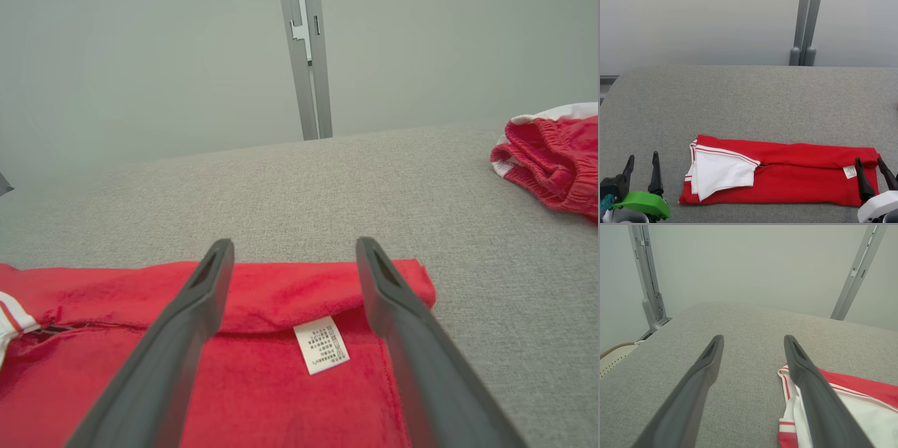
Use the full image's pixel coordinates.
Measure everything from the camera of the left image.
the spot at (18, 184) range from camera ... 91.2 cm
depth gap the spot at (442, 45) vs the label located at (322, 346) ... 44.6 cm
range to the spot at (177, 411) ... 6.4 cm
